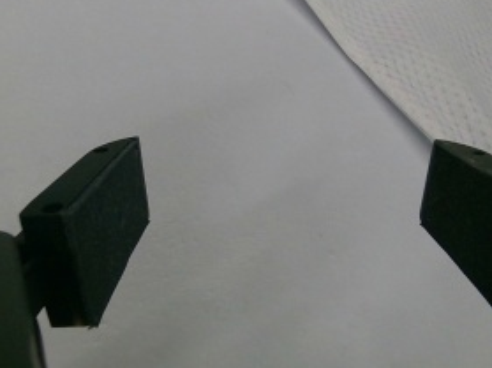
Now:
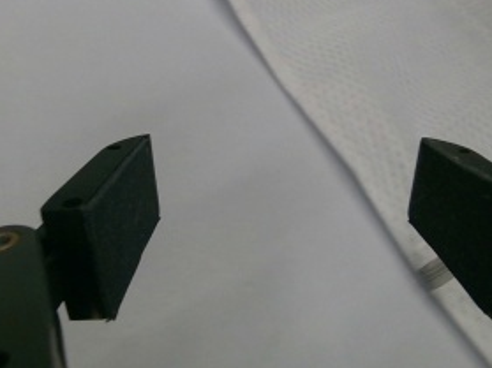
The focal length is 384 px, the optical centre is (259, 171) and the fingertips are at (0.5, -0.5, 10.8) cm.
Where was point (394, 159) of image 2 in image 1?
[475, 127]
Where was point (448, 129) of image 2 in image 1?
out of view
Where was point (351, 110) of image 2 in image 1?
[423, 79]
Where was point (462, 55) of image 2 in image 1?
out of view
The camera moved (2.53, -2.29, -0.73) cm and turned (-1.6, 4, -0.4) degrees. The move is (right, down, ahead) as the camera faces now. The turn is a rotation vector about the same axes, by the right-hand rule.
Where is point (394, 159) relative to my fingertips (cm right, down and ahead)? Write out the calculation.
Same point in image 1: (475, 127)
Lens distortion: small
Without the rotation = (475, 127) rotated by (1.6, -4, 0.4) degrees = (442, 119)
Shift in x = 442 − 394 = 48 px
Pixels from centre = 442 − 259 = 183 px
Depth = (focal length × move right − pixels from centre × move ahead) ÷ shift = (384 × 2.53 − 183 × (-0.73)) ÷ 48 = (971.52 − (-133.59)) ÷ 48 = 1105.11 ÷ 48 = 23.0 cm
Right of the camera = (x − centre x) × depth ÷ focal length = (394 − 259) × 23.0 ÷ 384 = 8.1 cm
Down from the camera = (y − centre y) × depth ÷ focal length = (159 − 171) × 23.0 ÷ 384 = -0.7 cm
From the fingertips = (right, down, depth) − fingertips = (8.1, -0.7, 23.0) − (0.5, -0.5, 10.8) = (7.6, -0.2, 12.2) cm
Is that point where the fingertips would close? no
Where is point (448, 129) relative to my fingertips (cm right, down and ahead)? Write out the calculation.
Same point in image 1: out of view, so can't triangulate
Estimated depth ≈ 25.3 cm
Right of the camera ≈ 12.6 cm
Down from the camera ≈ -2.8 cm
From the fingertips = (right, down, depth) − fingertips = (12.6, -2.8, 25.3) − (0.5, -0.5, 10.8) = (12.1, -2.3, 14.5) cm
Is that point where the fingertips would close? no
